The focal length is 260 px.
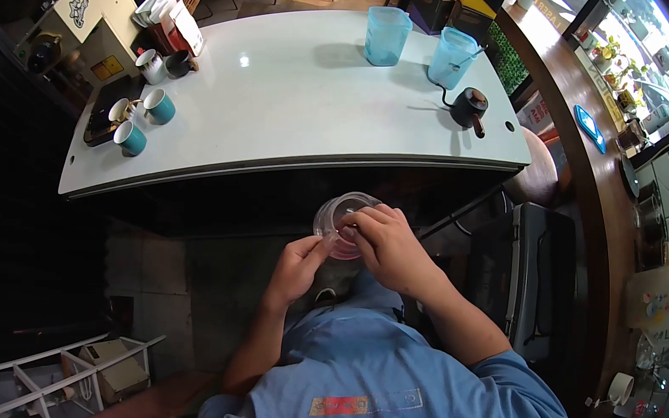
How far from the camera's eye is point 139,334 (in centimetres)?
111.2

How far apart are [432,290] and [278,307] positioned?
20.6 centimetres

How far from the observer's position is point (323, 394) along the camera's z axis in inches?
8.20

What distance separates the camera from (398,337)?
1.047 feet

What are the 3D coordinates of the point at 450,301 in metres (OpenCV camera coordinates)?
(0.146, 0.113, 0.288)

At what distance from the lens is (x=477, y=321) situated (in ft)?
0.95

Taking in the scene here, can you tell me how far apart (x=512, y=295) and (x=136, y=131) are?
45.42 inches

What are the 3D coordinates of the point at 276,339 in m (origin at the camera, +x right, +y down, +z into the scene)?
(-0.087, 0.199, 0.356)

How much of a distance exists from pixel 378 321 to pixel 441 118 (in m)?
0.50

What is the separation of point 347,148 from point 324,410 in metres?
0.49

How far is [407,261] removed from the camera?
0.935 ft

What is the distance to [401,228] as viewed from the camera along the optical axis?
30.6 centimetres

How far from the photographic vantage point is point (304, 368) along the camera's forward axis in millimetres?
263

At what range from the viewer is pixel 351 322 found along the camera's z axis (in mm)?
392

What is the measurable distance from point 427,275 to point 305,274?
155 mm

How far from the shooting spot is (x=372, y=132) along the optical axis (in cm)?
56.9

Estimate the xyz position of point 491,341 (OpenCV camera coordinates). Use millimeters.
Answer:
(229, 183, 288)

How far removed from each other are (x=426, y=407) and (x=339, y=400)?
0.08m
